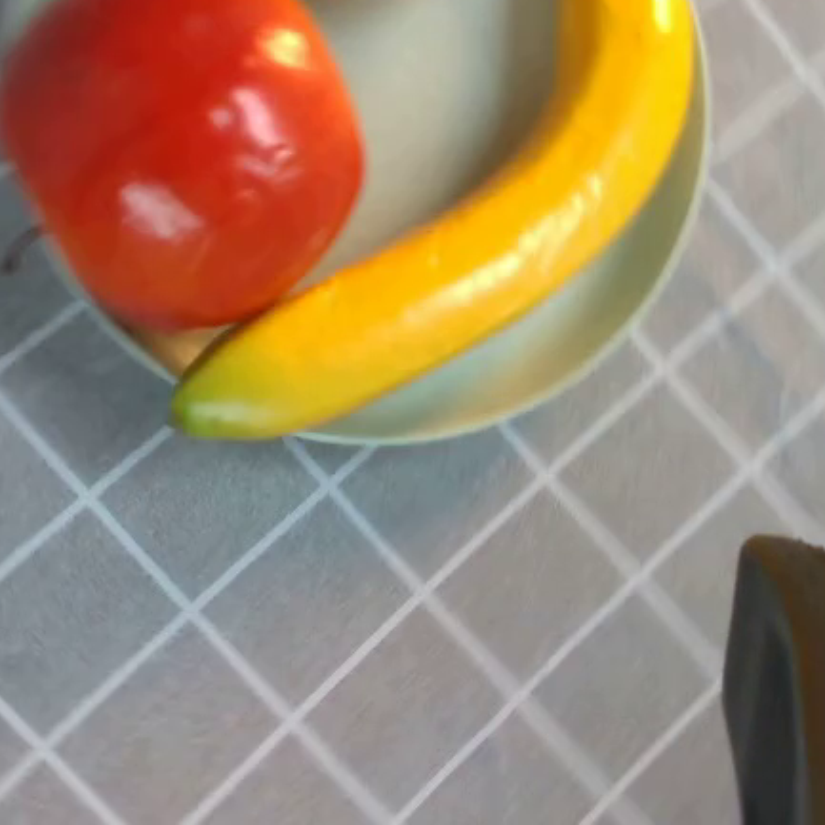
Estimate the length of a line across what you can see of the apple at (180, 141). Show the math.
Real size ≈ 6.9 cm
Edge pixels: (39, 215), (334, 61)
Apparent size = sqrt((334 - 39)^2 + (215 - 61)^2) = 333 px
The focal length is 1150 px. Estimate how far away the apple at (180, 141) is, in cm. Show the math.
Distance from the camera = focal length * real size / apparent size = 1150 * 6.9 / 333 = 23.8 cm
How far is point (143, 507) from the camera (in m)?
0.290
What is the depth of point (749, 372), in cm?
32.6
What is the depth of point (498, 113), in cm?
31.3
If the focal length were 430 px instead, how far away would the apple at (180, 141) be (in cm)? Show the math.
Distance from the camera = focal length * real size / apparent size = 430 * 6.9 / 333 = 8.9 cm
